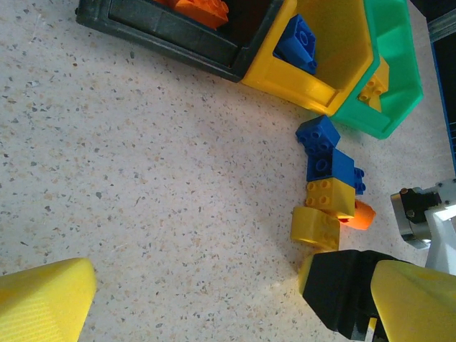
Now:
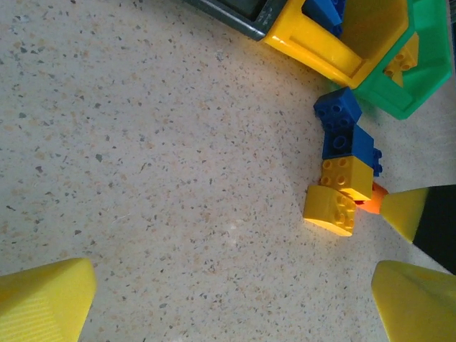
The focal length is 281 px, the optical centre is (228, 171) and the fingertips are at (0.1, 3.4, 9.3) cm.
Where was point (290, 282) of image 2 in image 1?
[281, 299]
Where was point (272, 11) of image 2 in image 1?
[246, 58]
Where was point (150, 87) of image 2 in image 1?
[142, 130]
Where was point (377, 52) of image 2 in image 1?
[348, 82]
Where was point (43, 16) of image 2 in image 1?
[50, 79]
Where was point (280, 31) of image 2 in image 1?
[256, 73]
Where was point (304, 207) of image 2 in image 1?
[291, 227]
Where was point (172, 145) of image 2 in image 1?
[164, 179]
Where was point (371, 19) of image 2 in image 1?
[341, 55]
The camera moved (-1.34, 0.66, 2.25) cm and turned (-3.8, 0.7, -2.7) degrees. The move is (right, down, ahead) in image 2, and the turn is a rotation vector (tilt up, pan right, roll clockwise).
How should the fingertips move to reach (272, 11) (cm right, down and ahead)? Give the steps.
Same point in image 1: (246, 58)
Lens distortion: small
With the camera's turn undone = (246, 58) rotated by (3.8, -0.7, 2.7) degrees = (249, 37)
Disparity in y = 37 - 11 = 26 px
Pixels from centre = 37 - 171 = -134 px
Depth = (focal length * move down - pixels from centre * move ahead) / disparity = (281 * 0.66 - (-134) * 2.25) / 26 = (185.46 - (-301.5)) / 26 = 486.96 / 26 = 18.7 cm
Right of the camera = (x - centre x) * depth / focal length = (272 - 228) * 18.7 / 281 = 2.9 cm
Down from the camera = (y - centre y) * depth / focal length = (11 - 171) * 18.7 / 281 = -10.6 cm
Offset = (right, down, depth) - fingertips = (2.9, -10.6, 18.7) - (0.1, 3.4, 9.3) = (2.8, -14.0, 9.4) cm
Between the fingers? no
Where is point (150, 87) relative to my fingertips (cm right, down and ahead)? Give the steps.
Same point in image 1: (142, 130)
Lens distortion: small
With the camera's turn undone = (142, 130) rotated by (3.8, -0.7, 2.7) degrees = (140, 106)
Disparity in y = 106 - 87 = 19 px
Pixels from centre = 106 - 171 = -65 px
Depth = (focal length * move down - pixels from centre * move ahead) / disparity = (281 * 0.66 - (-65) * 2.25) / 19 = (185.46 - (-146.25)) / 19 = 331.71 / 19 = 17.5 cm
Right of the camera = (x - centre x) * depth / focal length = (150 - 228) * 17.5 / 281 = -4.9 cm
Down from the camera = (y - centre y) * depth / focal length = (87 - 171) * 17.5 / 281 = -5.2 cm
Offset = (right, down, depth) - fingertips = (-4.9, -5.2, 17.5) - (0.1, 3.4, 9.3) = (-5.0, -8.6, 8.2) cm
Between the fingers? no
